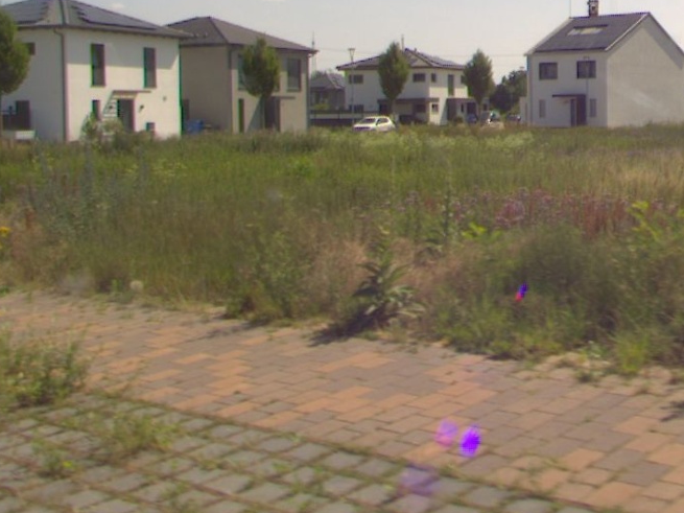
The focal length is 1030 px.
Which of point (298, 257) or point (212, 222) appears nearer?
point (298, 257)

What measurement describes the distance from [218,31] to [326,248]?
67335 millimetres

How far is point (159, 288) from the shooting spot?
8929 millimetres

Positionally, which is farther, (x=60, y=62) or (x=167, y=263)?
(x=60, y=62)

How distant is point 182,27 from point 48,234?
67764mm

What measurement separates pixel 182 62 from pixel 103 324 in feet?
197

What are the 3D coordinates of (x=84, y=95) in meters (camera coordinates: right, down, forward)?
(-13.48, -8.51, 59.59)

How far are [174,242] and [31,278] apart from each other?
160 cm

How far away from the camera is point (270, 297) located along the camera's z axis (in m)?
8.02

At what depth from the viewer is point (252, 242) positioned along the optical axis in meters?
8.76

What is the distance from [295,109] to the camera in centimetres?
7818

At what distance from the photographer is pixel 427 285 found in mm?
7364

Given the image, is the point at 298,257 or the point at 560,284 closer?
the point at 560,284

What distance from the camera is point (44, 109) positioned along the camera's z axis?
2352 inches

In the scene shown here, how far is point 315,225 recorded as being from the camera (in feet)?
29.9

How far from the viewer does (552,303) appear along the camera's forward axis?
6.45 meters

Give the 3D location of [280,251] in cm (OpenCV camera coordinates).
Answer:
(-46, -5, 854)

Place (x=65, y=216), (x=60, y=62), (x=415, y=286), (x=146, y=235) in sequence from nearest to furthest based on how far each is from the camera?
(x=415, y=286)
(x=146, y=235)
(x=65, y=216)
(x=60, y=62)

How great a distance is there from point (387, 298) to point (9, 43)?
39489mm

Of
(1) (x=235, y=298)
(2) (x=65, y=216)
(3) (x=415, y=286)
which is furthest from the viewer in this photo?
(2) (x=65, y=216)

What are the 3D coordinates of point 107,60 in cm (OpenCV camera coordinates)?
(-1267, -1065, 6088)

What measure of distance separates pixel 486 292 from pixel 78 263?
397 cm

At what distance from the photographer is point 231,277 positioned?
28.1ft
